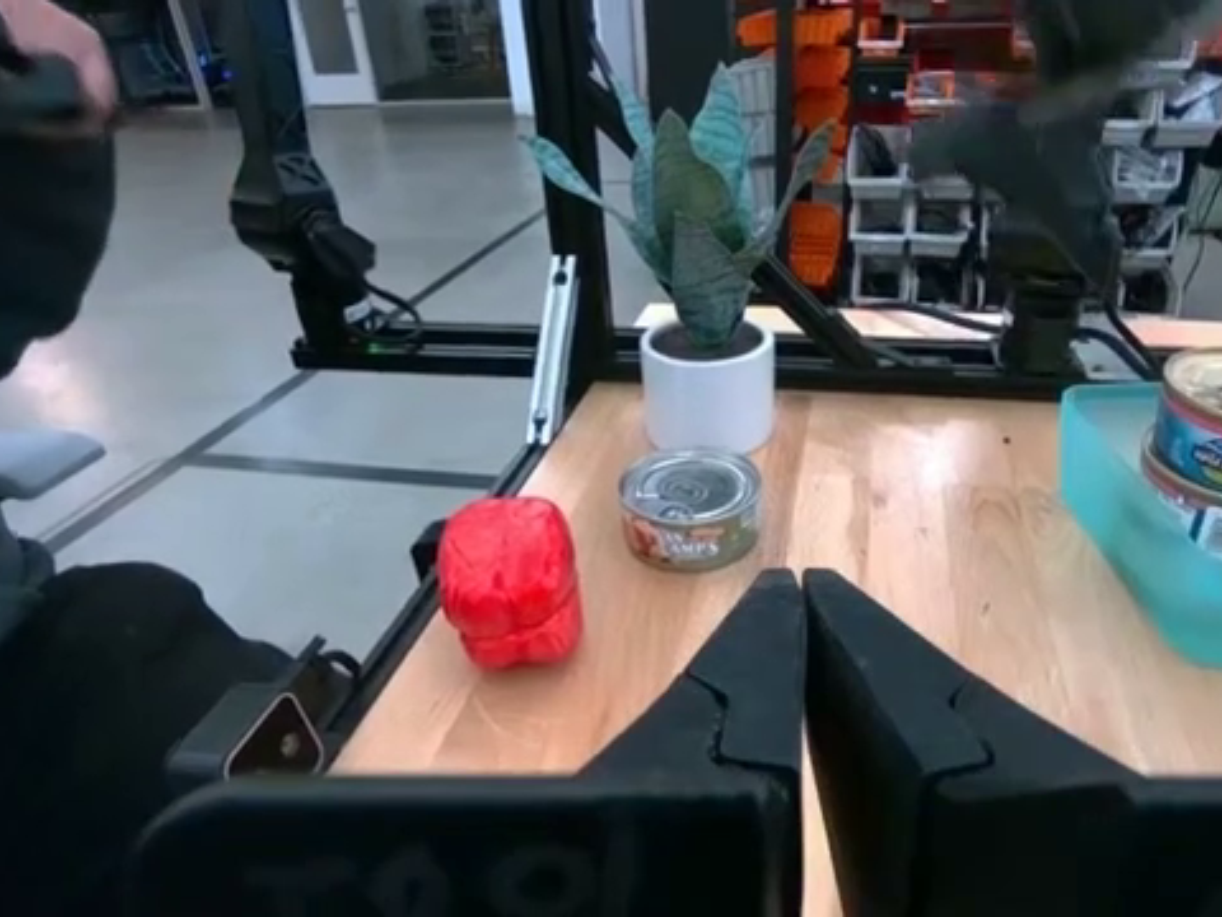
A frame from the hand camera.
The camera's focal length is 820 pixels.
I'm wondering whether the tin can seen at (691, 492) is less wide than 20 cm. Write 1 for yes and 0 for no. Answer: 1
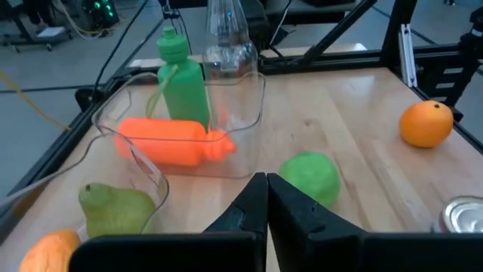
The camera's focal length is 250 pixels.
I'm wondering whether the orange bottle seen at (175, 143) is less wide than 10 cm. Write 1 for yes and 0 for no. Answer: 1
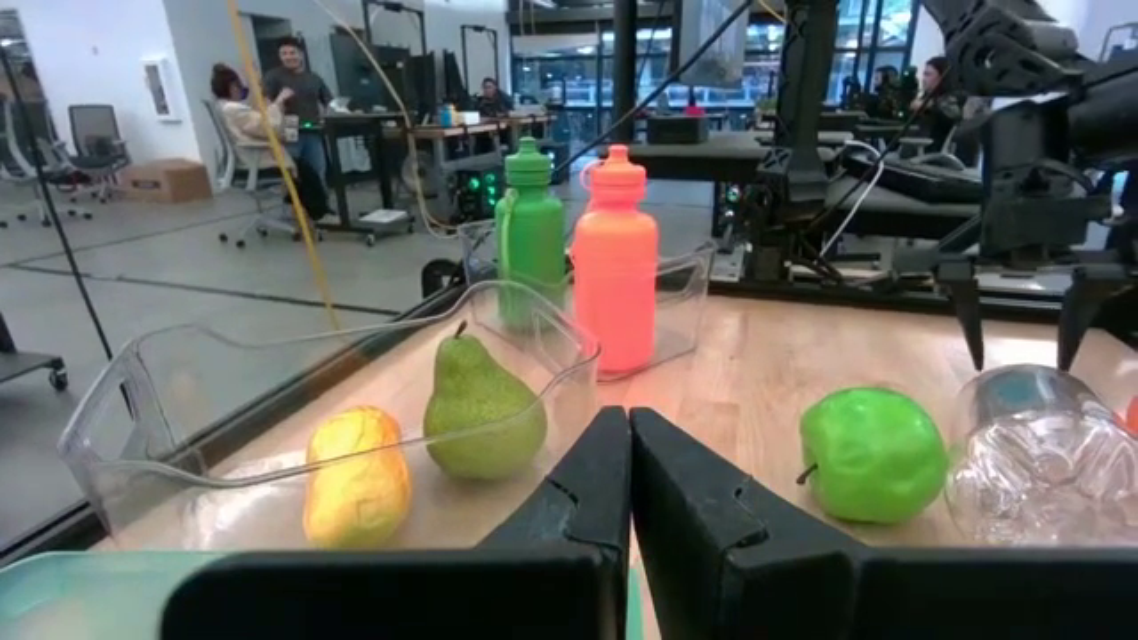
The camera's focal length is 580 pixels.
I'm wondering whether the pear seen at (484, 402) is less wide than 18 cm. Write 1 for yes and 0 for no. Answer: 1
